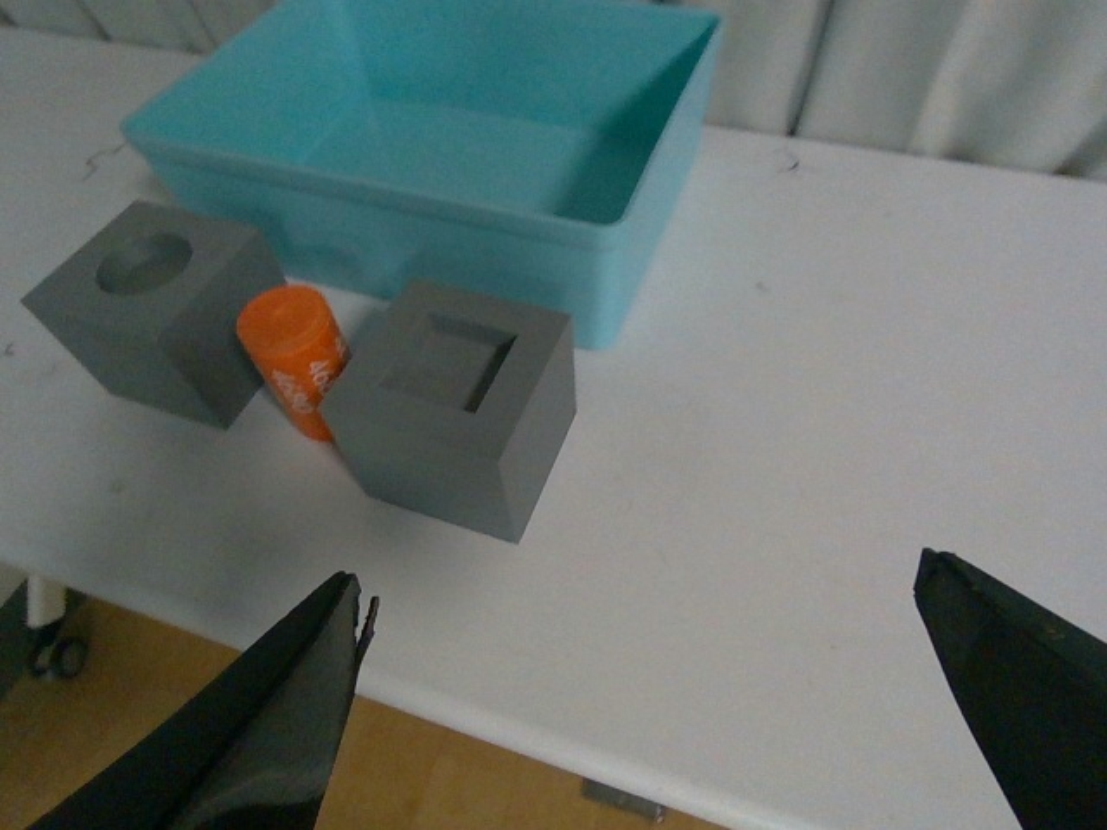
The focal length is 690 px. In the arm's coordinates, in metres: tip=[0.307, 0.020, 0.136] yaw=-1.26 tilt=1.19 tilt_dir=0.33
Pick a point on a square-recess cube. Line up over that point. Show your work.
Square-recess cube: at (454, 441)
Where the gripper would land: (592, 824)
Error right in the picture ≈ -0.057 m
Error up in the picture ≈ 0.130 m
Picture right, in the arm's axes = (cos(yaw), sin(yaw)) = (cos(-1.26), sin(-1.26)) = (0.306, -0.952)
Picture up, in the arm's axes = (-sin(yaw), cos(yaw)) = (0.952, 0.306)
Move = error right · picture right + error up · picture up = -0.057 · (0.306, -0.952) + 0.130 · (0.952, 0.306) = (0.106, 0.094) m
New position = tip + move = (0.307, 0.020) + (0.106, 0.094) = (0.413, 0.114) m
Distance to move = √(0.106² + 0.094²) = 0.142 m
Lined up to begin with (within 0.02 m)? 0.142 ≥ 0.02, so no
